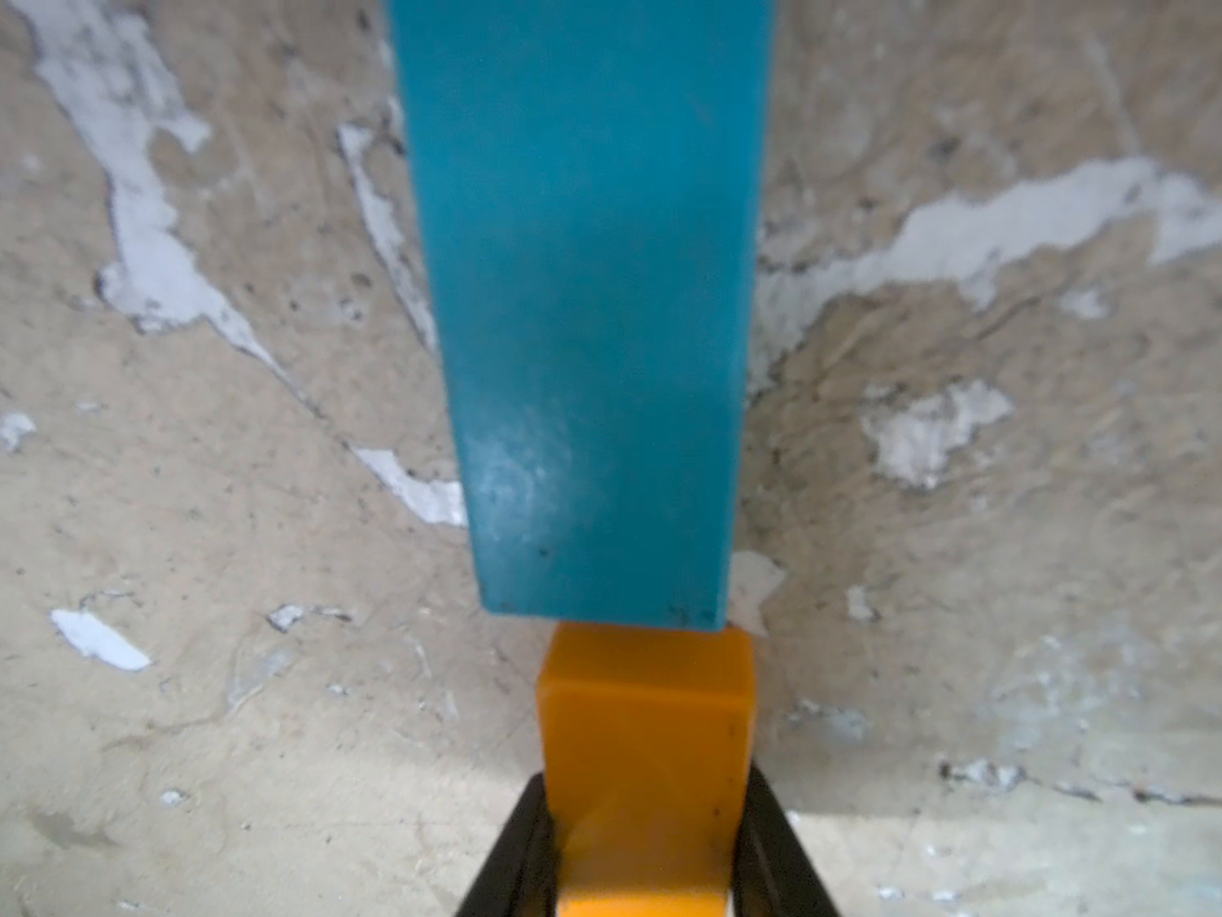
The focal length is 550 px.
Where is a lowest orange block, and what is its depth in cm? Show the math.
Position in the image: (645, 735)
Opposite edges: (545, 798), (744, 805)
Size in the image = √((744 − 545)² + (805 − 798)²) = 199 px
Physical size ≈ 2.8 cm
Distance from the camera = focal length × physical size / size in the image = 550 × 2.8 / 199 = 7.7 cm
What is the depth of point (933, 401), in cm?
6.3
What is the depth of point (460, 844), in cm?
11.5
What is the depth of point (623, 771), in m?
0.076
